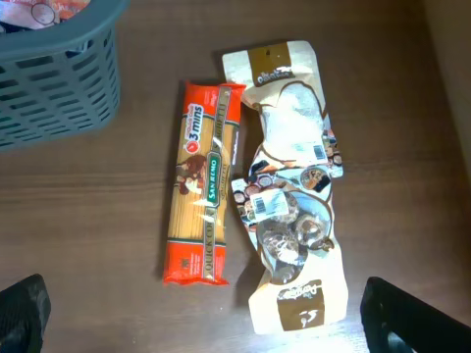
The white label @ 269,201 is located 38.2 centimetres from the end effector's fingertips.
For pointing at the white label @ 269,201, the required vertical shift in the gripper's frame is down.
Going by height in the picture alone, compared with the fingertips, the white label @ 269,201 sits higher.
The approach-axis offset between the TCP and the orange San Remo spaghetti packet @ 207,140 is 36.7 centimetres.
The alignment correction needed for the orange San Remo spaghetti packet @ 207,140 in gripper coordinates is 0.1 centimetres to the left and 7.3 centimetres down.
